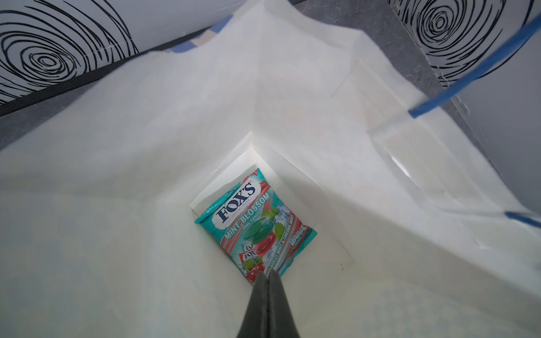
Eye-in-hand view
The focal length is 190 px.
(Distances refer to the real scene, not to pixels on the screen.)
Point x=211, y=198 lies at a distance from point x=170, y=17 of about 348 mm.
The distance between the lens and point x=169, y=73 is 93 mm.
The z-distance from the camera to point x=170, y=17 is 376 mm.
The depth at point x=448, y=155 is 101 mm.
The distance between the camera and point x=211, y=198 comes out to 330 mm.
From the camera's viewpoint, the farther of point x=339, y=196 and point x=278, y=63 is point x=339, y=196.
